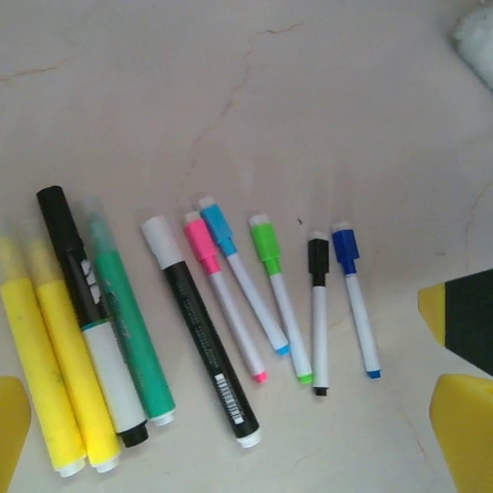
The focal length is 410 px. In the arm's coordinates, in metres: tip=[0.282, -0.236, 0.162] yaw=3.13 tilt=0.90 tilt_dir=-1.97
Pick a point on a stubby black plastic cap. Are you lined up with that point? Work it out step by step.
Stubby black plastic cap: pixel (136, 435)
Where the gripper would land if it went straight down: (120, 397)
Offset right in the picture ≈ 0.009 m
Offset up in the picture ≈ -0.019 m
Picture right, in the arm's axes = (cos(yaw), sin(yaw)) = (cos(3.13), sin(3.13)) = (-1.000, 0.012)
Picture up, in the arm's axes = (-sin(yaw), cos(yaw)) = (-0.012, -1.000)
Move = offset right · picture right + offset up · picture up = 0.009 · (-1.000, 0.012) + (-0.019) · (-0.012, -1.000) = (-0.009, 0.019) m
New position = tip + move = (0.282, -0.236) + (-0.009, 0.019) = (0.273, -0.217) m
Length of the move = √((-0.009)² + 0.019²) = 0.021 m
Lined up (within 0.02 m)? 0.021 ≥ 0.02, so no
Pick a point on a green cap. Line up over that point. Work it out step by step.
Green cap: pixel (264, 235)
Where the gripper would land if it went straight down: (120, 397)
Offset right in the picture ≈ 0.088 m
Offset up in the picture ≈ 0.102 m
Picture right, in the arm's axes = (cos(yaw), sin(yaw)) = (cos(3.13), sin(3.13)) = (-1.000, 0.012)
Picture up, in the arm's axes = (-sin(yaw), cos(yaw)) = (-0.012, -1.000)
Move = offset right · picture right + offset up · picture up = 0.088 · (-1.000, 0.012) + 0.102 · (-0.012, -1.000) = (-0.089, -0.101) m
New position = tip + move = (0.282, -0.236) + (-0.089, -0.101) = (0.193, -0.337) m
Length of the move = √((-0.089)² + (-0.101)²) = 0.135 m
Lined up before the move (within 0.02 m)? 0.135 ≥ 0.02, so no
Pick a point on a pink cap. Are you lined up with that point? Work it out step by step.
Pink cap: pixel (202, 245)
Where the gripper would land if it went straight down: (120, 397)
Offset right in the picture ≈ 0.044 m
Offset up in the picture ≈ 0.089 m
Picture right, in the arm's axes = (cos(yaw), sin(yaw)) = (cos(3.13), sin(3.13)) = (-1.000, 0.012)
Picture up, in the arm's axes = (-sin(yaw), cos(yaw)) = (-0.012, -1.000)
Move = offset right · picture right + offset up · picture up = 0.044 · (-1.000, 0.012) + 0.089 · (-0.012, -1.000) = (-0.045, -0.088) m
New position = tip + move = (0.282, -0.236) + (-0.045, -0.088) = (0.237, -0.324) m
Length of the move = √((-0.045)² + (-0.088)²) = 0.099 m
Lined up (within 0.02 m)? 0.099 ≥ 0.02, so no
